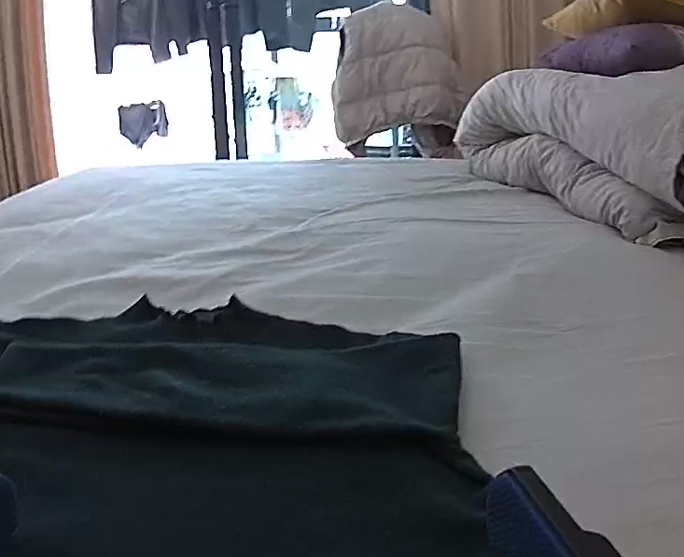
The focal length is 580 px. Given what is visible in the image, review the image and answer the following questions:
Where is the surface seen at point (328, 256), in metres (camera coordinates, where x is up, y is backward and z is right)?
(0.031, -0.829, -0.020)

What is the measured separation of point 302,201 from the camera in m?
1.169

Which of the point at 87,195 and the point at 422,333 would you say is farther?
the point at 87,195

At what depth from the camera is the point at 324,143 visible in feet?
11.960

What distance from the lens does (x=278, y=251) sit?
0.842 m

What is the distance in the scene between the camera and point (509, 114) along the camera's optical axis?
153.4 centimetres

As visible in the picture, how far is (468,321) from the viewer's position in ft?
2.067

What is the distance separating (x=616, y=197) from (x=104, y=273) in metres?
0.980

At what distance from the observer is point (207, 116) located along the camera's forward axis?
355.1 cm

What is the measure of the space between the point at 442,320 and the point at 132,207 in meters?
0.728

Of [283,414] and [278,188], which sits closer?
[283,414]

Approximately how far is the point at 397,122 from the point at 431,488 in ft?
7.564

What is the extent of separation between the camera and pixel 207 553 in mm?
287

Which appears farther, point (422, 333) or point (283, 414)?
point (422, 333)

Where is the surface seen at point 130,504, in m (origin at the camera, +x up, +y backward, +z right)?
(-0.140, -0.319, -0.127)

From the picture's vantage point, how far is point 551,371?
0.528 metres

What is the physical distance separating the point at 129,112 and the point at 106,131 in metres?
0.197
